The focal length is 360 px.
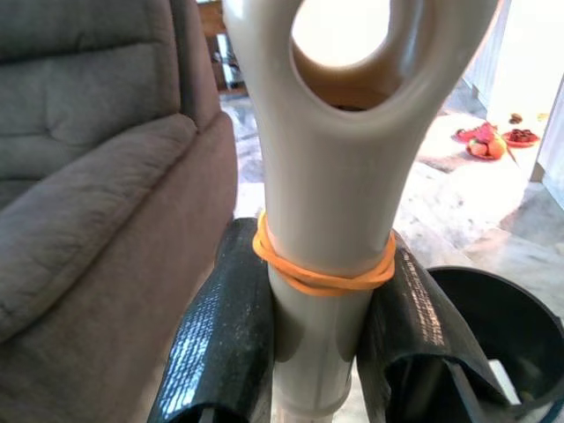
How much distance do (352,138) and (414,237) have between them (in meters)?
1.259

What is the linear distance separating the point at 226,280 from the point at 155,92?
926 millimetres

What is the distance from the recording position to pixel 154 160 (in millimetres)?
803

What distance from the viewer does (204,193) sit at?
0.989 meters

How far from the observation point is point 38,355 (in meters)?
0.507

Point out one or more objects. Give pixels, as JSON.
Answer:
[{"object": "cream broom handle", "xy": [327, 220]}]

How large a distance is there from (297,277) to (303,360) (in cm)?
2.7

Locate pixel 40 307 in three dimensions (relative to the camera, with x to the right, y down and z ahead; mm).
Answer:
(-336, 132, 493)

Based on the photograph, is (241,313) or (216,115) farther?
(216,115)

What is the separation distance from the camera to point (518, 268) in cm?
105.8

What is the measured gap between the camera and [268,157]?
0.198 feet

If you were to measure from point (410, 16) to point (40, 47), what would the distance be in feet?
3.578

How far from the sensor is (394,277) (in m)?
0.071

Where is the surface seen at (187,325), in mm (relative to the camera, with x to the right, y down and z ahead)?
(-17, 20, 61)

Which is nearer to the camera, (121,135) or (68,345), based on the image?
(68,345)

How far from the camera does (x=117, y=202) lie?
67.3 centimetres

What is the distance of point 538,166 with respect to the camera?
1.350 metres

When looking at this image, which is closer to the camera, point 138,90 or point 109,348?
point 109,348
